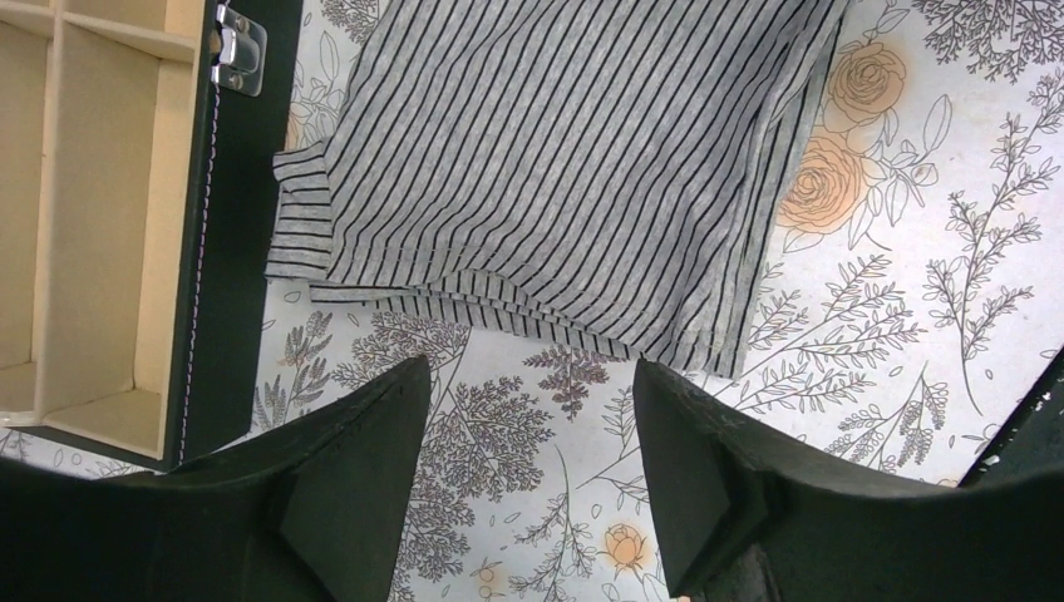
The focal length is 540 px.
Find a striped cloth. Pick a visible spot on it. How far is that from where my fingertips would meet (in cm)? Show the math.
Where the fingertips would meet: pixel (526, 374), depth ≈ 14.9 cm
Striped cloth: pixel (533, 195), depth ≈ 22.9 cm
Forward = object depth − fingertip depth = 22.9 − 14.9 = 8.0 cm
Right of the fingertips ≈ 0.2 cm
Down from the fingertips ≈ -6.6 cm
Total distance = √(forward² + right² + down²) = √(8.0² + 0.2² + (-6.6)²) = 10.4 cm
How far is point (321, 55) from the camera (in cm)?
23.4
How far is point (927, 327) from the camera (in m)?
0.21
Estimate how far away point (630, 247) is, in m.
0.23
